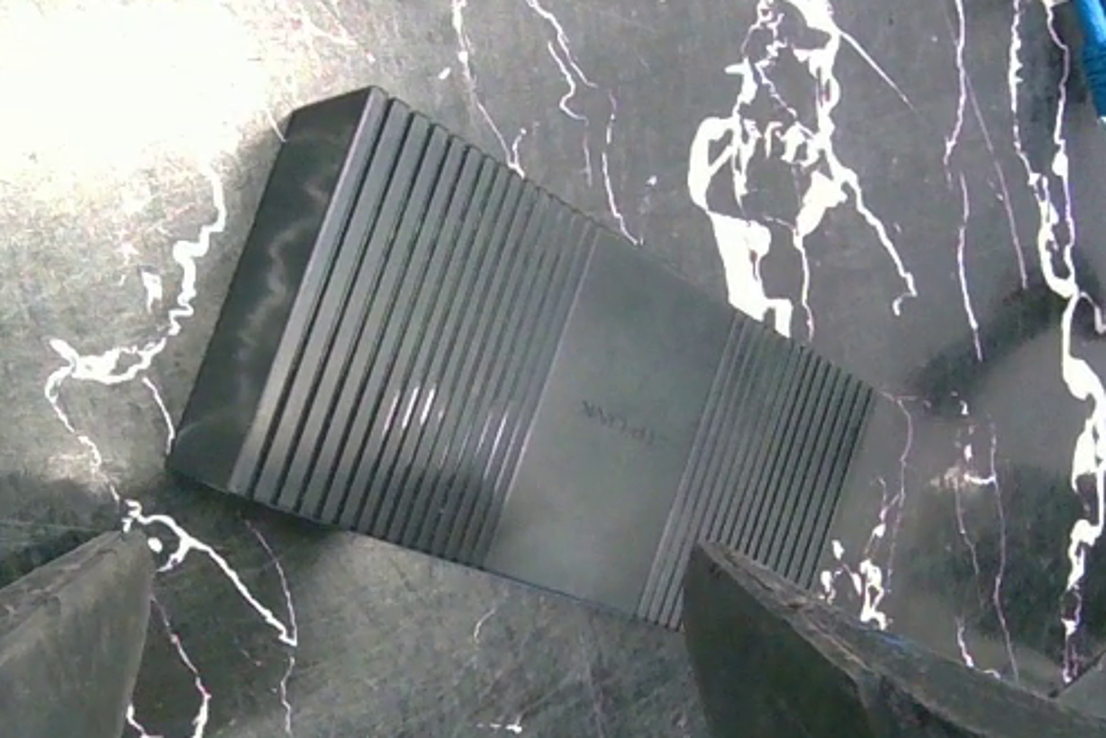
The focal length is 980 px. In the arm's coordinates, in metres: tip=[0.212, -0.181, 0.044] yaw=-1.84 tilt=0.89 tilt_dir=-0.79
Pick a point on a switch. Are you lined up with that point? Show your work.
Switch: pixel (529, 424)
Spot straight below the gripper: (376, 543)
Gap right in the image ≈ 0.029 m
Gap up in the image ≈ 0.018 m
Image right, in the arm's axes = (cos(yaw), sin(yaw)) = (cos(-1.84), sin(-1.84)) = (-0.266, -0.964)
Image up, in the arm's axes = (-sin(yaw), cos(yaw)) = (0.964, -0.266)
Move = gap right · image right + gap up · image up = 0.029 · (-0.266, -0.964) + 0.018 · (0.964, -0.266) = (0.010, -0.033) m
Target = tip + move = (0.212, -0.181) + (0.010, -0.033) = (0.222, -0.214) m
Length of the move = √(0.010² + (-0.033)²) = 0.034 m
Lined up (within 0.02 m)? 0.034 ≥ 0.02, so no
